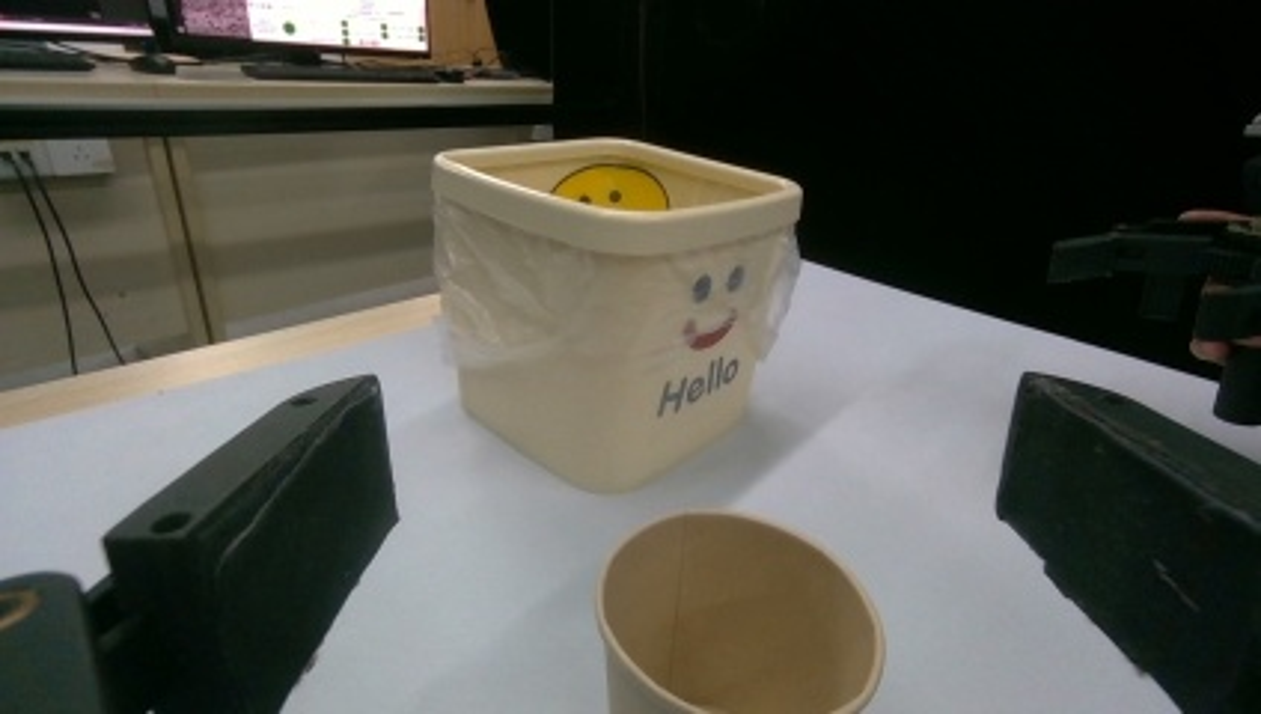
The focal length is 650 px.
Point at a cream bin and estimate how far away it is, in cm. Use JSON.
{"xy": [617, 316], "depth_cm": 27.9}
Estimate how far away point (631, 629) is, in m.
0.198
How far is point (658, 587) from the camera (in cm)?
20.2
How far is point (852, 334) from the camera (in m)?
0.549
